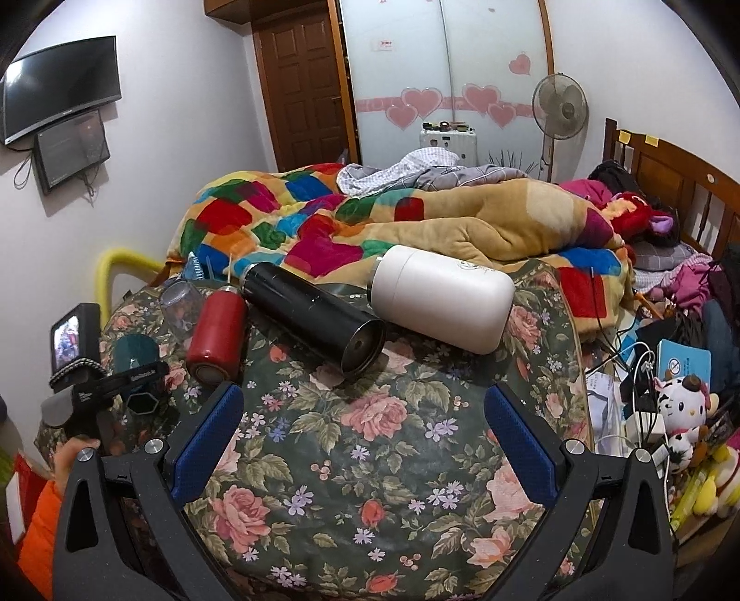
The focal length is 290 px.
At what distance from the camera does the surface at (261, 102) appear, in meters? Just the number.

2.105

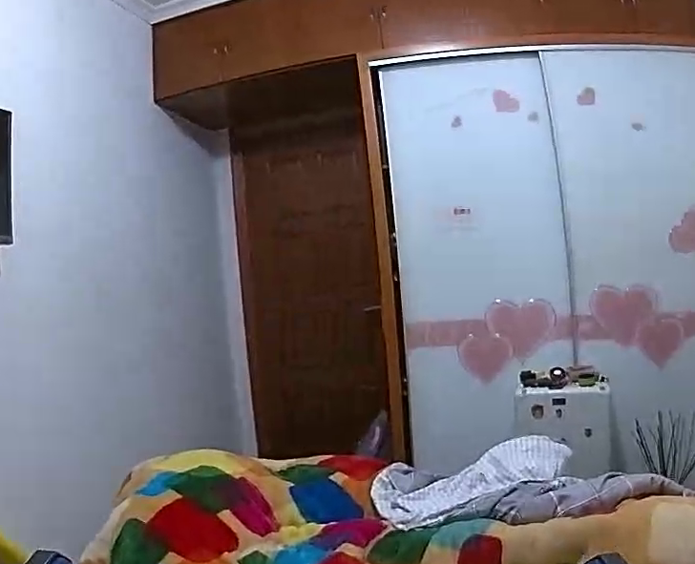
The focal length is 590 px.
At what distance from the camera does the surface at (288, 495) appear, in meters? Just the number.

1.197

